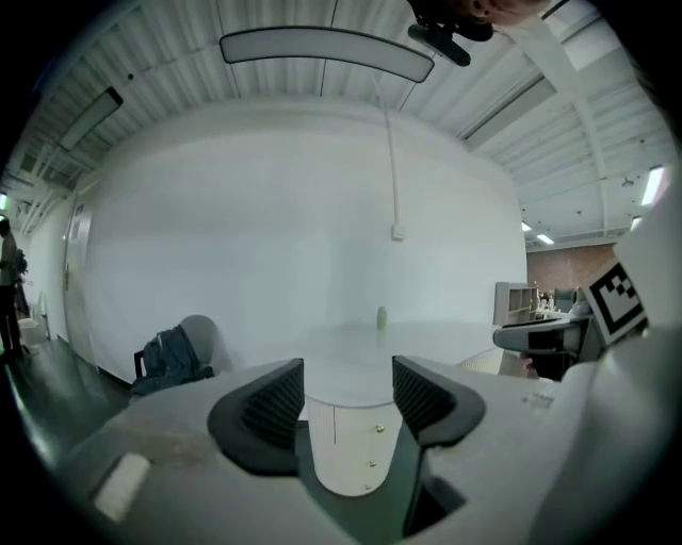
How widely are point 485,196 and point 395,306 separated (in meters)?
1.437

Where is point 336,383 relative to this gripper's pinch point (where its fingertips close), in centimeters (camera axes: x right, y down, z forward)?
(-3.0, 22.5, 25.9)

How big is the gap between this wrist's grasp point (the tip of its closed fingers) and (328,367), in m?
0.415

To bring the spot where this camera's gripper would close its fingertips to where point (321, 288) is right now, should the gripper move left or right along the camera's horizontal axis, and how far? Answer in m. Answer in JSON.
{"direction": "left", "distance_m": 0.136}

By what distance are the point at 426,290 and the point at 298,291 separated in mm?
810

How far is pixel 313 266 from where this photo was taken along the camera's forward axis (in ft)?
2.841

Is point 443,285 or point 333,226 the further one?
point 443,285

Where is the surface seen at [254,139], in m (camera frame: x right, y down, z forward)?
(-0.598, -0.905, 0.791)

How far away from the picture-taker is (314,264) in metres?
0.867

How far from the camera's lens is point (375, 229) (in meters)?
0.935

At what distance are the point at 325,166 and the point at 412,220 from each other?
660 mm

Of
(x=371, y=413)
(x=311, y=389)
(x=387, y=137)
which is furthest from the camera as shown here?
(x=387, y=137)

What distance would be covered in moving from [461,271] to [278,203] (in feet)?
4.418

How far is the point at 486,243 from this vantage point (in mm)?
1143

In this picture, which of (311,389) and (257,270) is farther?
(257,270)

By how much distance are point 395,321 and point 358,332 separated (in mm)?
269

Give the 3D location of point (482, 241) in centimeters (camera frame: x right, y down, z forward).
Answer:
(119.4, -30.6, 113.0)

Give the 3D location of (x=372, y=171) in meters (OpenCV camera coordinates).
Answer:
(0.182, -0.686, 0.938)

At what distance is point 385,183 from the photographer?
3.128 ft

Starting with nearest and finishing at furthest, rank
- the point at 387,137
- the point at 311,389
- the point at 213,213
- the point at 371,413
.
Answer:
1. the point at 311,389
2. the point at 371,413
3. the point at 213,213
4. the point at 387,137

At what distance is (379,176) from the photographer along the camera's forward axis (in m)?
0.947

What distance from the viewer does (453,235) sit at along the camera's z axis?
1.058m

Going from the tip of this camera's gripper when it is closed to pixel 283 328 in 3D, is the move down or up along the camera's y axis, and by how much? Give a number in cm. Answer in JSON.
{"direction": "down", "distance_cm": 23.5}

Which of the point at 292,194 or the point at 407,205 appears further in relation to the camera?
the point at 407,205

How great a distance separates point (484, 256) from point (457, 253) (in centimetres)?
36.5

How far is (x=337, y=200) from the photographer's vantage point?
0.893 meters

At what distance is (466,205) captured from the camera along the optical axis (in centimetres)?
109.9
